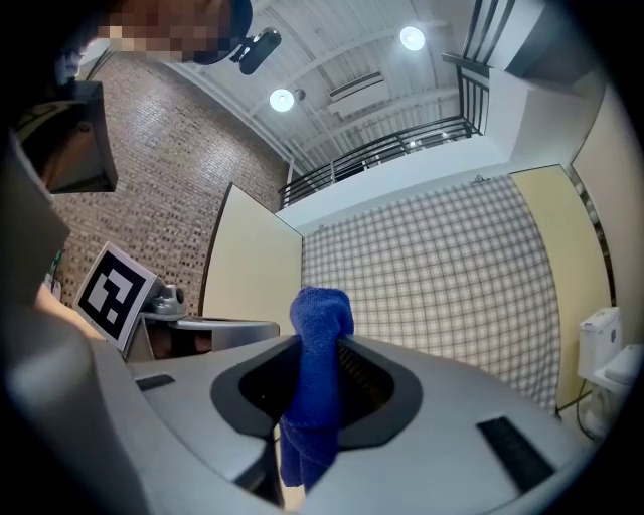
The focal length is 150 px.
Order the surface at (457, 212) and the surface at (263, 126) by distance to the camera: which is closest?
the surface at (457, 212)
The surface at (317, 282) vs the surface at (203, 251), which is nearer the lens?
the surface at (317, 282)
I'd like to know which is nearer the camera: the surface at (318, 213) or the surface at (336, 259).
the surface at (336, 259)
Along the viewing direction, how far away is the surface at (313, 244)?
4.6 feet
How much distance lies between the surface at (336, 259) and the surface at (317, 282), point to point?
0.8 feet
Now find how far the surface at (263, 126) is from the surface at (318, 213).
10.2 feet
